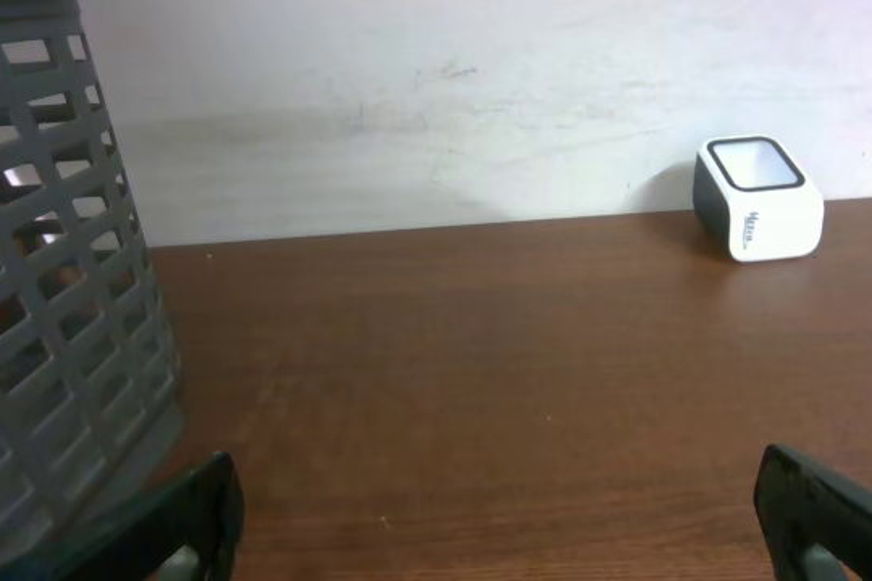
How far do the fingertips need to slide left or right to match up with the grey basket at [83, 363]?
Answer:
212 mm left
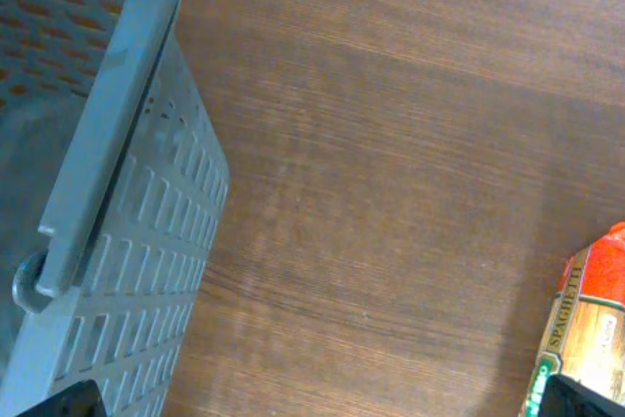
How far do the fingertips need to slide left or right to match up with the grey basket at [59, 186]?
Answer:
89 mm left
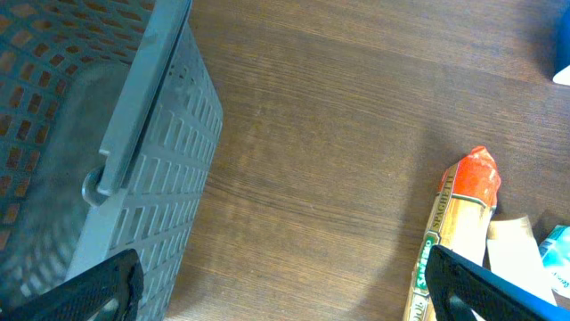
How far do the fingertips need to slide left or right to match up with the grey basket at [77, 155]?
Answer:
298 mm left
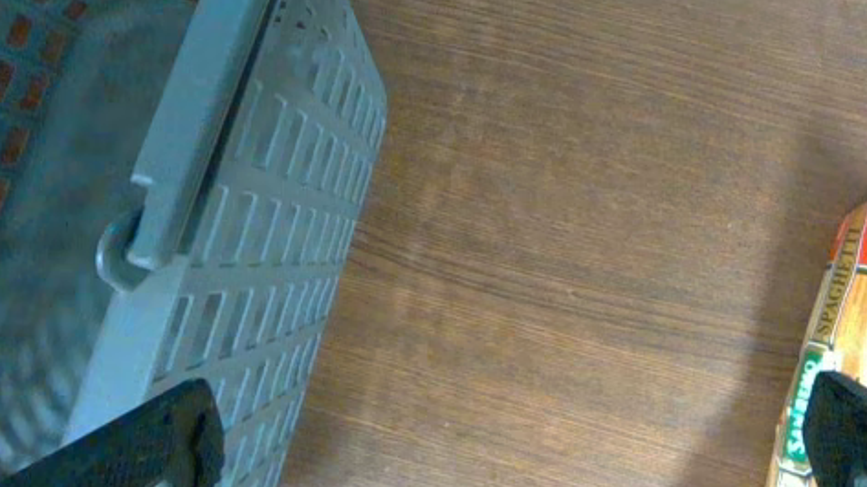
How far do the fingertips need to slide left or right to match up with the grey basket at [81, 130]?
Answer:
306 mm left
